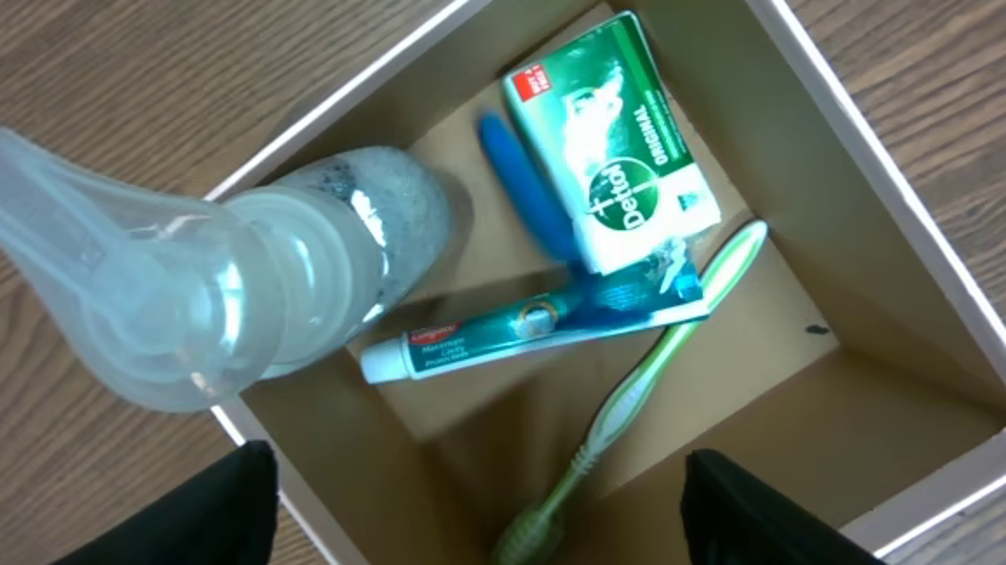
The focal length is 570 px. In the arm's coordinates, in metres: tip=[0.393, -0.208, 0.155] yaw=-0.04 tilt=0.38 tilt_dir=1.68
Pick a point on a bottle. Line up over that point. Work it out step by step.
Bottle: pixel (201, 293)
Going straight down, the gripper lands at: (502, 323)
Gap right in the image ≈ -0.044 m
Gap up in the image ≈ 0.029 m
Image right, in the arm's axes = (cos(yaw), sin(yaw)) = (cos(-0.04), sin(-0.04)) = (0.999, -0.040)
Image up, in the arm's axes = (-sin(yaw), cos(yaw)) = (0.040, 0.999)
Move = gap right * image right + gap up * image up = -0.044 * (0.999, -0.040) + 0.029 * (0.040, 0.999) = (-0.043, 0.031) m
Target = tip + move = (0.393, -0.208) + (-0.043, 0.031) = (0.350, -0.177) m
Distance to move = sqrt((-0.043)^2 + 0.031^2) = 0.053 m
Already lined up (within 0.02 m)? 0.053 >= 0.02, so no
